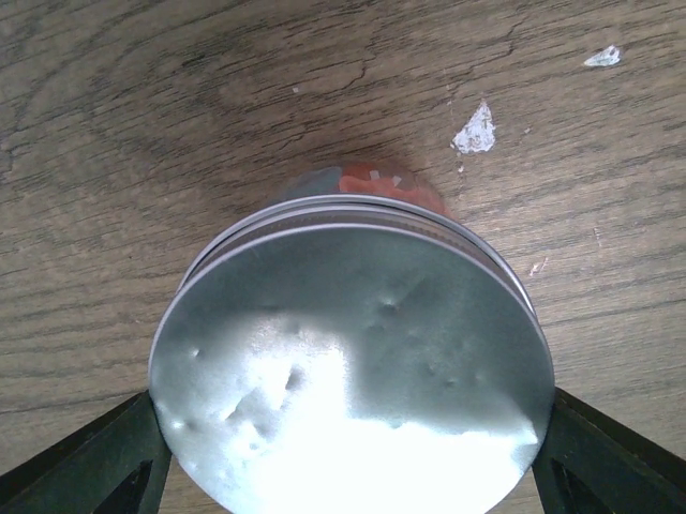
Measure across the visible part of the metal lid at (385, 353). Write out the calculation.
Real size: about 7.4 cm
Endpoints: (150, 353), (549, 353)
Size in the image = 549 - 150 = 399 px
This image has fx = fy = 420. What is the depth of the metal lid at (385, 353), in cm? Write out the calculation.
Depth = focal length * real size / size in the image = 420 * 7.4 / 399 = 7.8 cm
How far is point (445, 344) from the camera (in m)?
0.075
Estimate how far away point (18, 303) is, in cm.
16.7
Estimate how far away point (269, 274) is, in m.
0.073
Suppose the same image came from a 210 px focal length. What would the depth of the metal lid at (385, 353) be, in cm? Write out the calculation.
Depth = focal length * real size / size in the image = 210 * 7.4 / 399 = 3.9 cm
